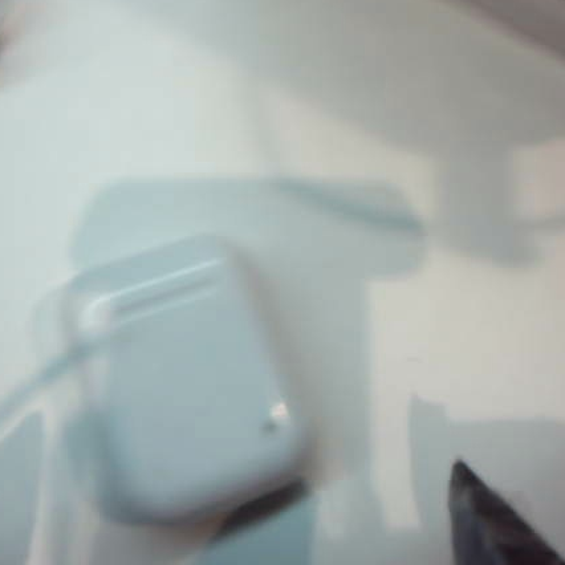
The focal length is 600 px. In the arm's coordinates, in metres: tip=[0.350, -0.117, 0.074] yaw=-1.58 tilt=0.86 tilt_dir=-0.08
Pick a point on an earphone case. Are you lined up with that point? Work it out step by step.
Earphone case: at (185, 386)
Going straight down, the gripper lands at: (211, 483)
Gap right in the image: about -0.006 m
Gap up in the image: about 0.020 m
Image right, in the arm's axes = (cos(yaw), sin(yaw)) = (cos(-1.58), sin(-1.58)) = (-0.009, -1.000)
Image up, in the arm's axes = (-sin(yaw), cos(yaw)) = (1.000, -0.009)
Move = gap right * image right + gap up * image up = -0.006 * (-0.009, -1.000) + 0.020 * (1.000, -0.009) = (0.020, 0.006) m
Goal = tip + move = (0.350, -0.117) + (0.020, 0.006) = (0.370, -0.111) m
Distance to move = sqrt(0.020^2 + 0.006^2) = 0.021 m
Lined up (within 0.02 m)? 0.021 >= 0.02, so no
